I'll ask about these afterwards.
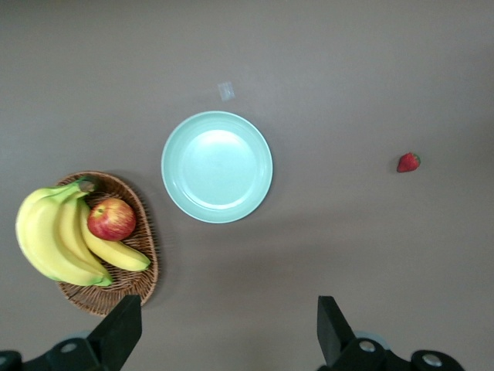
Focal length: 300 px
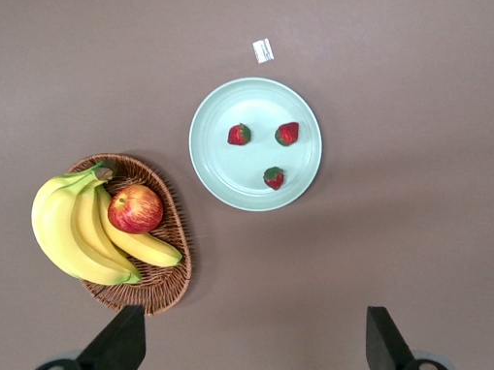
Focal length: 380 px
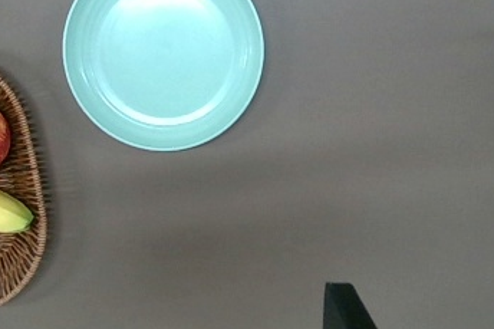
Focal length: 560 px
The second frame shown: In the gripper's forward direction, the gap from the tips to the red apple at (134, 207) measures 379 mm.
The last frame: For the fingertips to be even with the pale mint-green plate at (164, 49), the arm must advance 405 mm.
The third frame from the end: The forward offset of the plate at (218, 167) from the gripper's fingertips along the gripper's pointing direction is 390 mm.
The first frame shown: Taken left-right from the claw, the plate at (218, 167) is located 48 mm to the left.
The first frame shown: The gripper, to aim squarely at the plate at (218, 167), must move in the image up.
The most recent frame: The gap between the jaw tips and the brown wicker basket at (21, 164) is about 436 mm.
